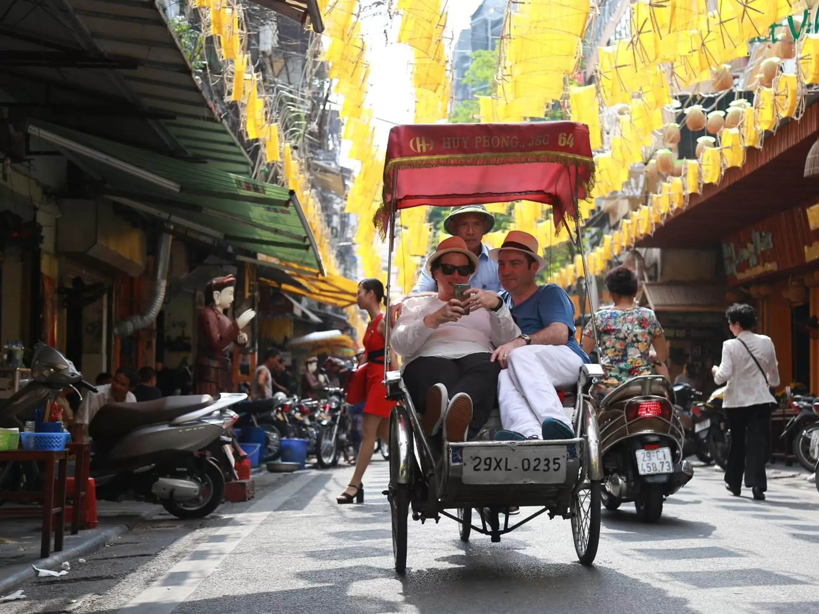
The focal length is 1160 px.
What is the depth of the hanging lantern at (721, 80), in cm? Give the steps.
Edges: (722, 65), (722, 91)
Real size ≈ 33.7 cm
Size in pixels = 91 − 65 = 26 px
Distance from the camera = focal length × real size ÷ size in pixels = 1160 × 33.7 ÷ 26 = 1503.5 cm
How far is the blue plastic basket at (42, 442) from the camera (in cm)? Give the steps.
Edges: (20, 439), (70, 439)
Real size ≈ 28.5 cm
Size in pixels = 70 − 20 = 50 px
Distance from the camera = focal length × real size ÷ size in pixels = 1160 × 28.5 ÷ 50 = 661.2 cm
